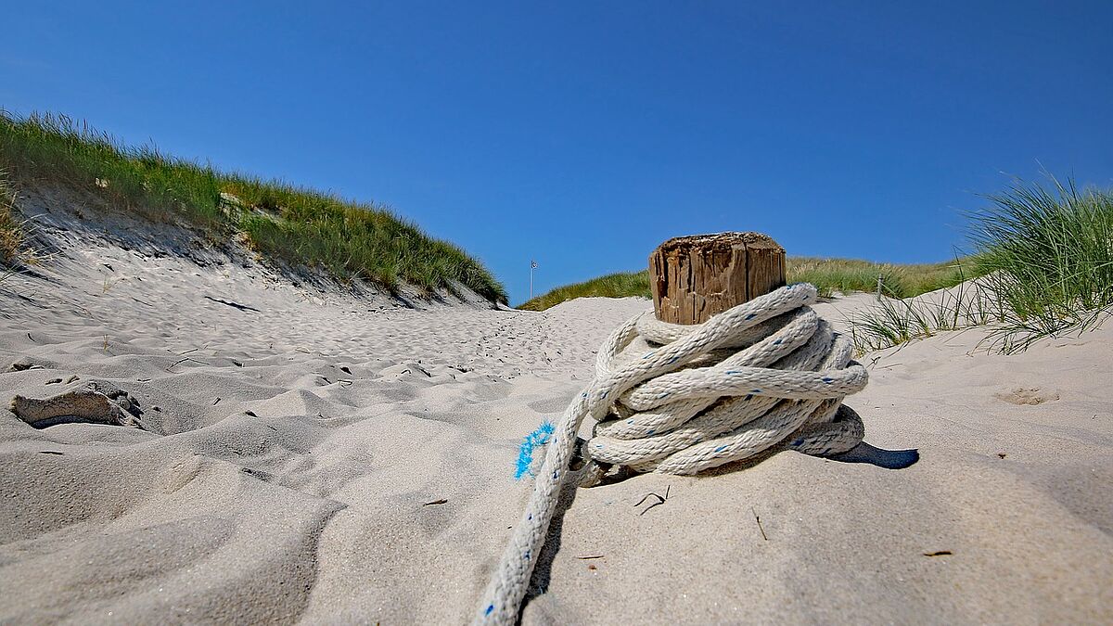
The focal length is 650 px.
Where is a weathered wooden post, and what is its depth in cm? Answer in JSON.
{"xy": [712, 274], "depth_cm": 61.1}
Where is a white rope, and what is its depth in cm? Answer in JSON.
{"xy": [692, 408], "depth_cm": 58.2}
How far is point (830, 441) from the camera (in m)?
0.607
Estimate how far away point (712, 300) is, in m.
0.613
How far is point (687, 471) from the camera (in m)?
0.581
